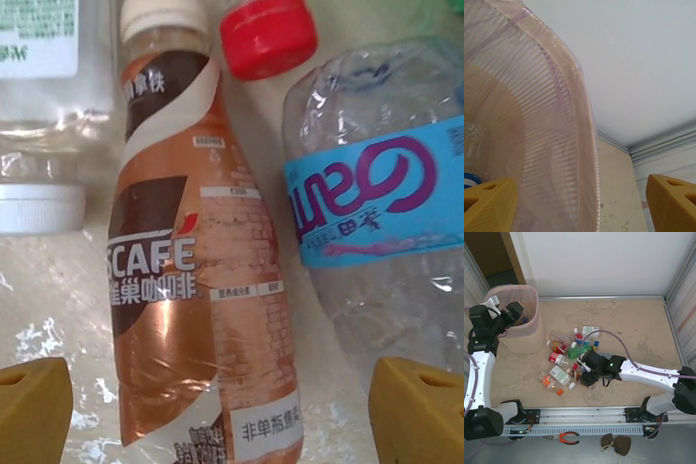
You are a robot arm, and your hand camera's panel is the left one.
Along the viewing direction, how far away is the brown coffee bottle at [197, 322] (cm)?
about 13.0 cm

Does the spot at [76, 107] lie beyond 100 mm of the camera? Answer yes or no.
yes

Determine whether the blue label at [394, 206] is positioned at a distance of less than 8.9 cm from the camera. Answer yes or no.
no

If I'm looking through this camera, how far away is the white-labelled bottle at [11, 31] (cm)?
about 14.5 cm

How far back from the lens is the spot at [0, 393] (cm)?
about 7.5 cm

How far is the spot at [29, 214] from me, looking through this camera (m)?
about 0.153 m

